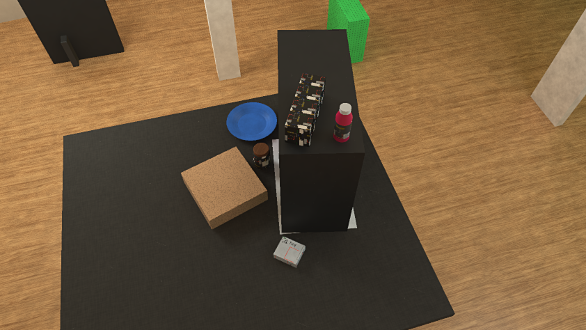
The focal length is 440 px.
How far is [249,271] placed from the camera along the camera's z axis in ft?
4.898

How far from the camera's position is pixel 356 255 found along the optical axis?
1.527 metres

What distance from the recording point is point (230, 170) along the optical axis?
1650 millimetres

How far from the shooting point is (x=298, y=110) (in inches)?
46.76

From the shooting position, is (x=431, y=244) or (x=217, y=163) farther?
(x=431, y=244)

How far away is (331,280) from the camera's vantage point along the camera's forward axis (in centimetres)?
147.6

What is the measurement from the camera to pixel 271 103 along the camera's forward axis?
1.932 meters

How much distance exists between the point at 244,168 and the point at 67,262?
0.678 metres

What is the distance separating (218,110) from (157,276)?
2.468ft

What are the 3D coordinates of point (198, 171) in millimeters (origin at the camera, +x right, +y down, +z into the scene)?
(-349, 24, 1646)

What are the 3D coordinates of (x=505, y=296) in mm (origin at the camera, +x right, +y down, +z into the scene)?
(1059, 653, 2198)

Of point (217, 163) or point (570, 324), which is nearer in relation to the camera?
point (217, 163)

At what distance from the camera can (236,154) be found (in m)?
1.691

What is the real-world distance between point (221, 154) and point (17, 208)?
150.5cm

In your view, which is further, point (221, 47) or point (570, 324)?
point (221, 47)

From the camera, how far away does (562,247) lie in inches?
92.52

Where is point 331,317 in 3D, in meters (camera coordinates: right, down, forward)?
(0.123, 0.482, 1.406)

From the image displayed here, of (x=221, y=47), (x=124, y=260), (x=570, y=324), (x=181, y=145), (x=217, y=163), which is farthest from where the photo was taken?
(x=221, y=47)

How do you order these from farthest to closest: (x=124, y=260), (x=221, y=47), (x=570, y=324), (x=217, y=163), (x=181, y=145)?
(x=221, y=47), (x=570, y=324), (x=181, y=145), (x=217, y=163), (x=124, y=260)

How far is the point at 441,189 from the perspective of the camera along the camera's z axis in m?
2.556

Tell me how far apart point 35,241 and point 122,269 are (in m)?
1.170

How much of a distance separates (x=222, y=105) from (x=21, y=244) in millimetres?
1380

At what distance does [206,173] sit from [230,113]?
1.105 feet
